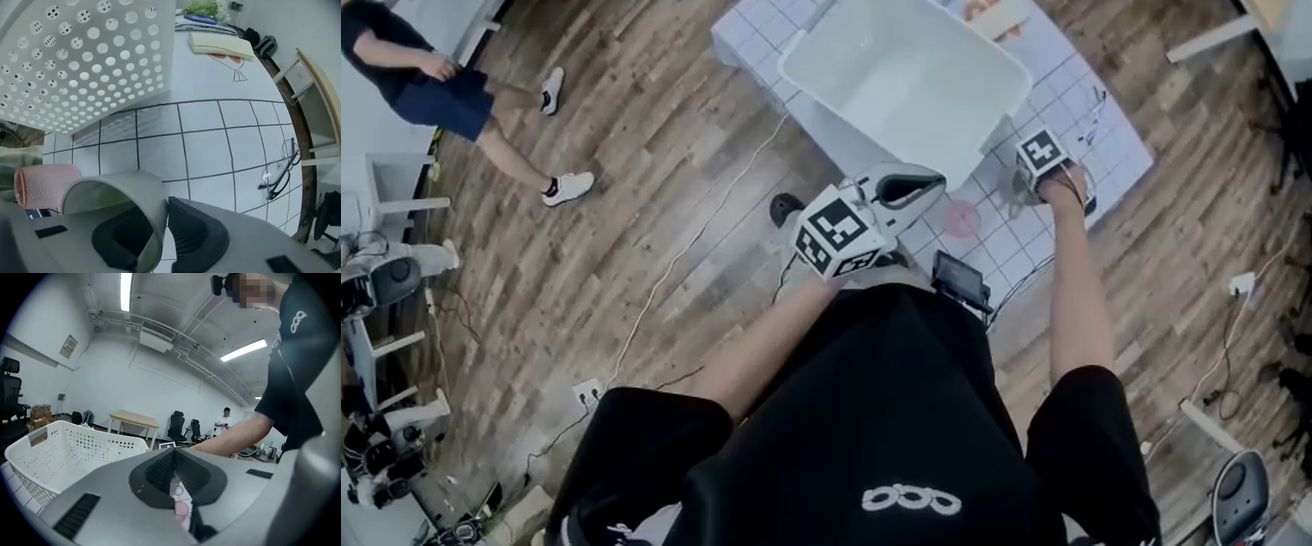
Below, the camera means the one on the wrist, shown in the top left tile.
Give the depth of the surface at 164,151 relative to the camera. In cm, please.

14.7 centimeters.

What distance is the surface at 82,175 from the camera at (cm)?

13.7 centimeters.

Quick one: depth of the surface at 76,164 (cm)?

14.1 centimeters.

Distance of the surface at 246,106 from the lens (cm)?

16.8 centimeters.

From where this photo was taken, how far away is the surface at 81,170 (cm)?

13.9 centimeters.

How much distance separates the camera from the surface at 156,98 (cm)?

17.1 centimeters.

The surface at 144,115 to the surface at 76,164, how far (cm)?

15.8 centimeters.

